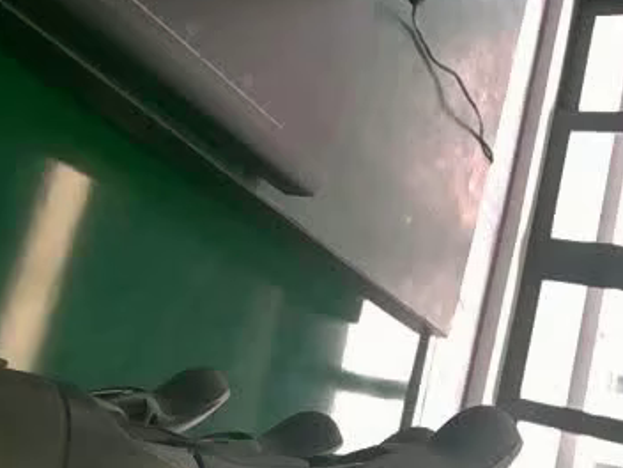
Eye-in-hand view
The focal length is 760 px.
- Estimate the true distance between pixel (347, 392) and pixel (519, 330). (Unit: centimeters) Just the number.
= 272.6
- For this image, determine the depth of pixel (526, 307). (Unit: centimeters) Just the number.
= 327.8
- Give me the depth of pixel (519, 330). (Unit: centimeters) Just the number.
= 325.5
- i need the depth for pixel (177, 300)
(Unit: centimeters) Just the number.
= 48.2
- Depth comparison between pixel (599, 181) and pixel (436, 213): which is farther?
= pixel (599, 181)
